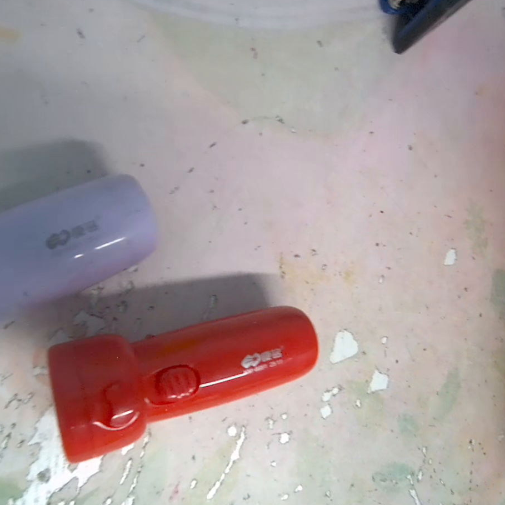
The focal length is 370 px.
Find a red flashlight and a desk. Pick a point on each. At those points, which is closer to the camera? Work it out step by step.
Red flashlight: at (182, 377), depth ~ 15.2 cm
Desk: at (310, 179), depth ~ 21.0 cm
Compare the depths: 15.2 < 21.0
Closer: red flashlight
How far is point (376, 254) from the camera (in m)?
0.229
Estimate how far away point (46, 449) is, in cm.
17.3
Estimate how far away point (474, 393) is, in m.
0.265
